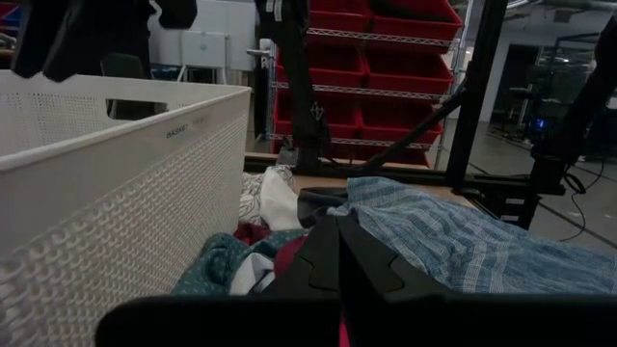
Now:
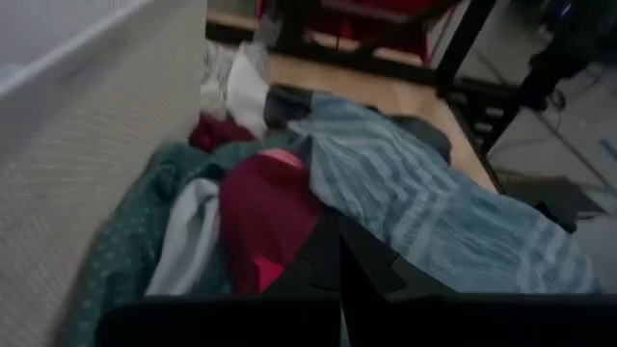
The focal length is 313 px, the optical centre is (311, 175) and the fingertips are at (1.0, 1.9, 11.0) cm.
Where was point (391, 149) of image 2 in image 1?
[435, 207]
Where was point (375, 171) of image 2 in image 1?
[425, 226]
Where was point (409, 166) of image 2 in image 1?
[457, 220]
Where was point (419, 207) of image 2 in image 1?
[481, 257]
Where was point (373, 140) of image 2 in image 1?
[415, 202]
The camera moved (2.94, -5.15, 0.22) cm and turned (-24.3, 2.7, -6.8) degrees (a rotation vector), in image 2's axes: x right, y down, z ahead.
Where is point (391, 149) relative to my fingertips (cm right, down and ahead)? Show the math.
Match in image 1: (435, 207)
Lens distortion: small
With the camera's turn undone = (435, 207) rotated by (24.3, -2.7, 6.8) degrees = (426, 86)
Parallax in y = 86 - 149 = -63 px
Pixels from centre = 86 - 175 = -89 px
Depth = (focal length * move down - pixels from centre * move ahead) / parallax = (313 * (-5.15) - (-89) * 0.22) / (-63) = (-1611.95 - (-19.58)) / (-63) = -1592.37 / (-63) = 25.3 cm
Right of the camera = (x - centre x) * depth / focal length = (391 - 311) * 25.3 / 313 = 6.5 cm
Down from the camera = (y - centre y) * depth / focal length = (149 - 175) * 25.3 / 313 = -2.1 cm
Offset = (right, down, depth) - fingertips = (6.5, -2.1, 25.3) - (1.0, 1.9, 11.0) = (5.5, -4.0, 14.3) cm
Between the fingers? no
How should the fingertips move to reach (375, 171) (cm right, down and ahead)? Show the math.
Match in image 1: (425, 226)
Lens distortion: small
With the camera's turn undone = (425, 226) rotated by (24.3, -2.7, 6.8) degrees = (411, 104)
Parallax in y = 104 - 171 = -67 px
Pixels from centre = 104 - 175 = -71 px
Depth = (focal length * move down - pixels from centre * move ahead) / parallax = (313 * (-5.15) - (-71) * 0.22) / (-67) = (-1611.95 - (-15.62)) / (-67) = -1596.33 / (-67) = 23.8 cm
Right of the camera = (x - centre x) * depth / focal length = (375 - 311) * 23.8 / 313 = 4.9 cm
Down from the camera = (y - centre y) * depth / focal length = (171 - 175) * 23.8 / 313 = -0.3 cm
Offset = (right, down, depth) - fingertips = (4.9, -0.3, 23.8) - (1.0, 1.9, 11.0) = (3.9, -2.2, 12.8) cm
Between the fingers? no
